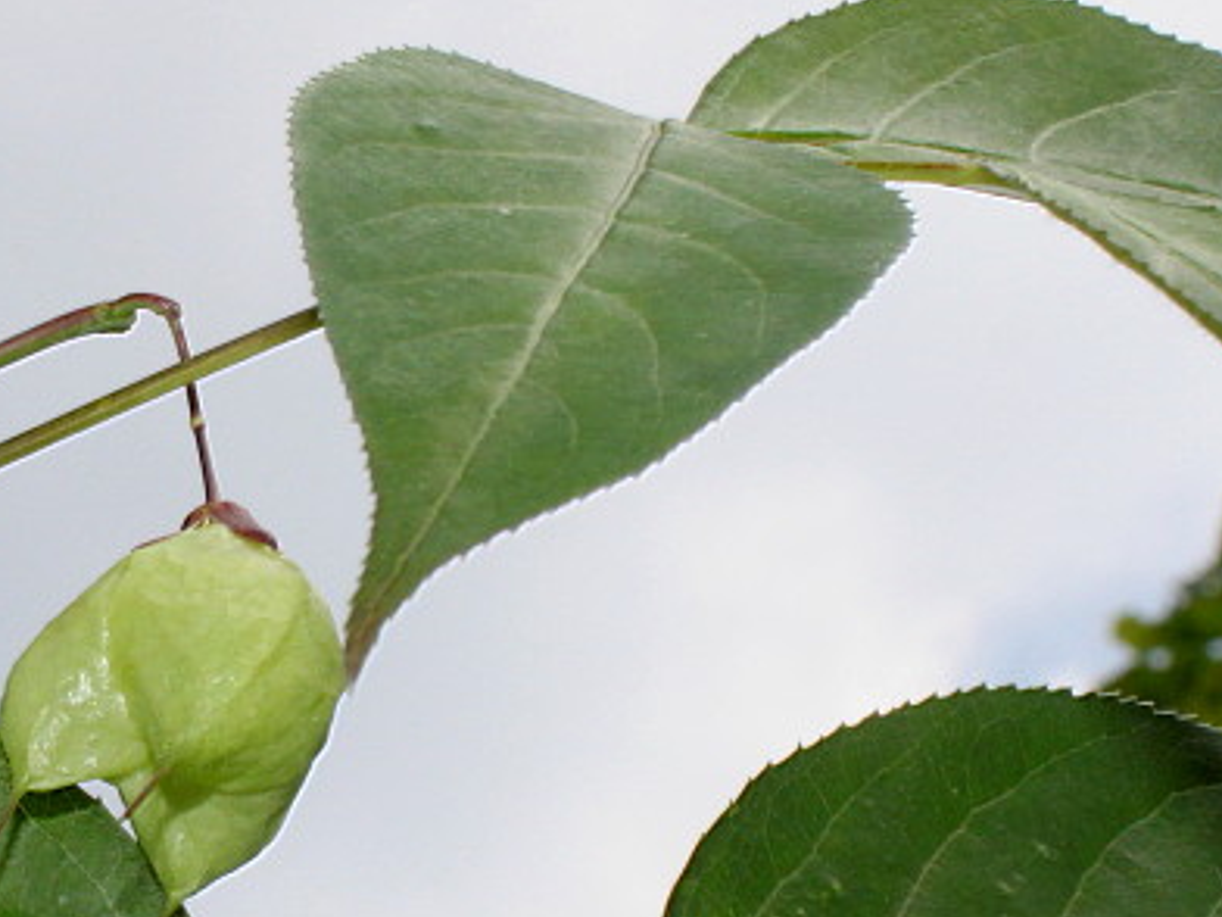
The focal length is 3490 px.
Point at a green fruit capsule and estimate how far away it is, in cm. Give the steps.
Position in the image: (182, 693)
Edges: (129, 815), (260, 534)
Span in the image = √((260 − 129)² + (815 − 534)²) = 310 px
Physical span ≈ 2.4 cm
Distance = focal length × physical span / span in the image = 3490 × 2.4 / 310 = 27.0 cm
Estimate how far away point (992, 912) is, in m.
0.278
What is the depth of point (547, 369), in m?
0.219
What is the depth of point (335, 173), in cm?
23.4
